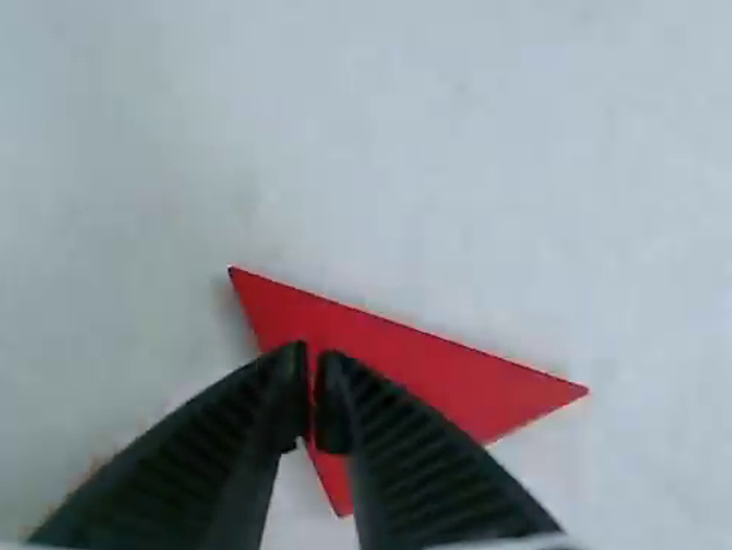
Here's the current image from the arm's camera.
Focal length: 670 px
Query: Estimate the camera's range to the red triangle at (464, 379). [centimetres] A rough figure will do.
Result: Depth: 17 centimetres.
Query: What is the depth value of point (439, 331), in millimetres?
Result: 179 millimetres, roughly.
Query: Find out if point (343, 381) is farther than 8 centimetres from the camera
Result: yes
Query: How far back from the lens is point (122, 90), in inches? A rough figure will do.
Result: The camera is 8 inches from point (122, 90).
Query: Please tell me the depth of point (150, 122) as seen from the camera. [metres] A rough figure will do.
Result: I'd say 0.19 metres.
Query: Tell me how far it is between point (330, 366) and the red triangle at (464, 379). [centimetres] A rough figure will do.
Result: That's roughly 6 centimetres.
